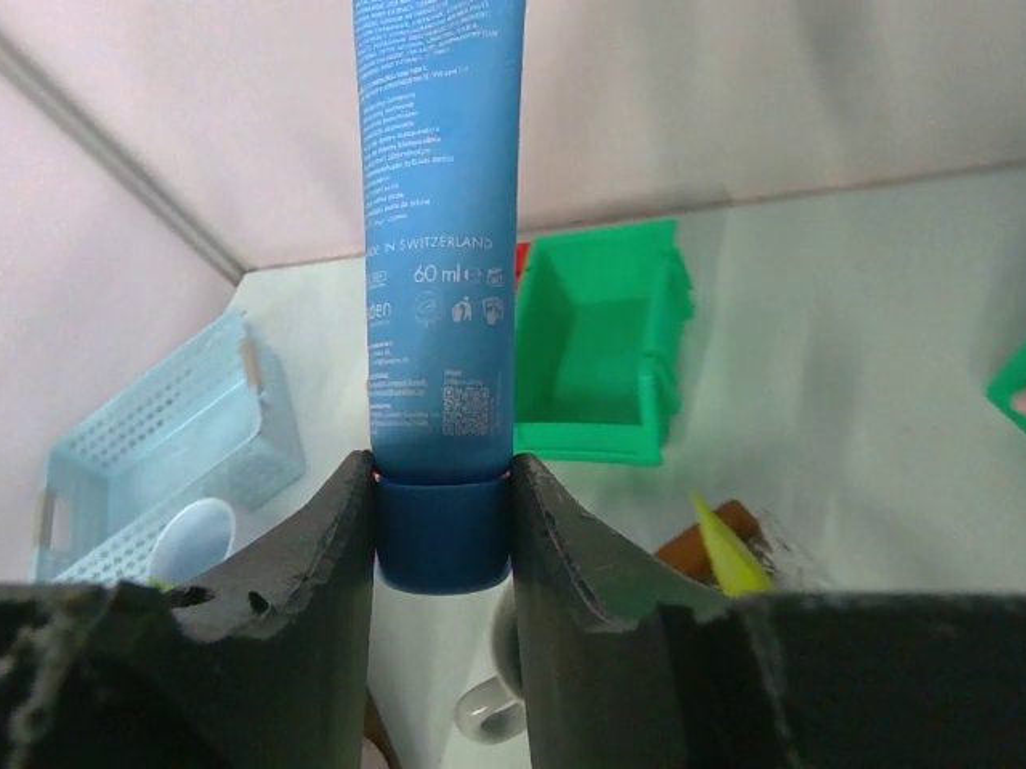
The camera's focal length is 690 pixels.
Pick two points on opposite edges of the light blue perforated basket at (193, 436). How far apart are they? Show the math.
Actual size ≈ 30.8 cm
Opposite edges: (35, 568), (284, 378)
Size in pixels = √((284 - 35)² + (568 - 378)²) = 313 px
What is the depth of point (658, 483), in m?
0.48
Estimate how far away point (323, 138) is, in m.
0.72
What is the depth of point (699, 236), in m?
0.59
